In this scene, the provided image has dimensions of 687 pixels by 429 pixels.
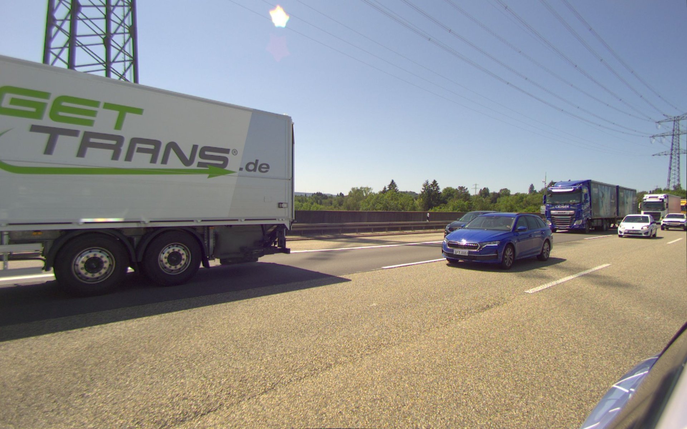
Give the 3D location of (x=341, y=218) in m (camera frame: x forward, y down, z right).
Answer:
(21.48, 0.50, 0.15)

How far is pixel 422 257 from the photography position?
1134cm

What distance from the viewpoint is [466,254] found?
30.8 ft

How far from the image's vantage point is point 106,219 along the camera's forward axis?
6.08 metres

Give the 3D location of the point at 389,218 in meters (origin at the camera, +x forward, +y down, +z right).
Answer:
(24.24, 0.57, 3.44)

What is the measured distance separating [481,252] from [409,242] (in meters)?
7.35

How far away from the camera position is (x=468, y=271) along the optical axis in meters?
8.74

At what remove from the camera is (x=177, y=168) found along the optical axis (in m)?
6.82

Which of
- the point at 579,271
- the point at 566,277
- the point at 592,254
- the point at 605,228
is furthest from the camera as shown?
the point at 605,228

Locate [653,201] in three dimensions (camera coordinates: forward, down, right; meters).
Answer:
(47.44, -1.15, 42.09)

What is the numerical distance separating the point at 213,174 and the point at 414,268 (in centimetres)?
535

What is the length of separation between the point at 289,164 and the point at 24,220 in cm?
490

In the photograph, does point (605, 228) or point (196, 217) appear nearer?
point (196, 217)

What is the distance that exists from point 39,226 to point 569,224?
2977 centimetres

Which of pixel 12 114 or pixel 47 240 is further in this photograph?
pixel 47 240

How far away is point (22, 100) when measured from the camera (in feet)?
17.6

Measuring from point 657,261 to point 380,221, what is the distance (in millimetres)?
14566

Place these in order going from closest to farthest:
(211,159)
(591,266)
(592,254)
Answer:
(211,159)
(591,266)
(592,254)

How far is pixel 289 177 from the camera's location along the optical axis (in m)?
8.53

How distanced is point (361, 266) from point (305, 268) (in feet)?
4.89

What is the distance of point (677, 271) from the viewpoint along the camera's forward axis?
29.3 feet

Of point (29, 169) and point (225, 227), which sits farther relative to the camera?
point (225, 227)

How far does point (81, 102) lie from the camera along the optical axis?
5861mm
